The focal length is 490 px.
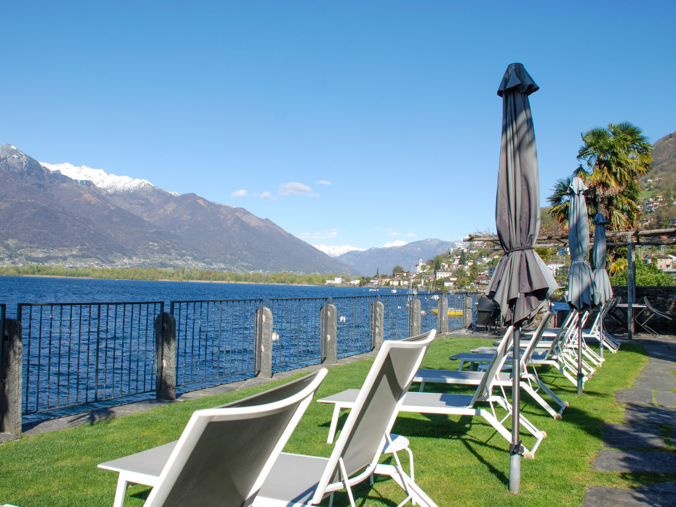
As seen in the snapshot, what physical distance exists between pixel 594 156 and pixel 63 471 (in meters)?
20.8

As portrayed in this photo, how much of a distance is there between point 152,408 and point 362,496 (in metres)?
3.27

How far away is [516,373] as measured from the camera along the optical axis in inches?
140

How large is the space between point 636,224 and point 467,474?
20.6m

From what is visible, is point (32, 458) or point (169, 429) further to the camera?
point (169, 429)

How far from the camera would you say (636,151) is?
19.4 meters

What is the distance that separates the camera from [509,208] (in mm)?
3902

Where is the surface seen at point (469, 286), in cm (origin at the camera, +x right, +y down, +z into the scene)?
(1357, 343, 5084)

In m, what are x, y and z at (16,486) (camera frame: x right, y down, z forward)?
(-2.15, 1.56, 3.31)

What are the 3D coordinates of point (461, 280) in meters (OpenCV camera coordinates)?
(14.69, 3.25, 58.59)

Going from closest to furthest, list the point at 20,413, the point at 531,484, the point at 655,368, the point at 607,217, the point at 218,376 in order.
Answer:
the point at 531,484 < the point at 20,413 < the point at 218,376 < the point at 655,368 < the point at 607,217

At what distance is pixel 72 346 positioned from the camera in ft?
56.7

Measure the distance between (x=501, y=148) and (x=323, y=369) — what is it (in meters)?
2.79

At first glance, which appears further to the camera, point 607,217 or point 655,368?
point 607,217

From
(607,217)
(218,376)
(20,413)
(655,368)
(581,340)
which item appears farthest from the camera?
(607,217)

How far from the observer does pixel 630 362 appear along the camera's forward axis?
31.0 ft

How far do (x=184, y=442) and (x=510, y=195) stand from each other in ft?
10.7

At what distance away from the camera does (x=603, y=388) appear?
6.90 meters

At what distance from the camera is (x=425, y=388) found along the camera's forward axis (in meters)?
6.88

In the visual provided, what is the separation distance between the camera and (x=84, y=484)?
11.1 ft

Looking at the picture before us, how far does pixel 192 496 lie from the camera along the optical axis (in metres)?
1.51

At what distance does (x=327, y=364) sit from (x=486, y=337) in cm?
659
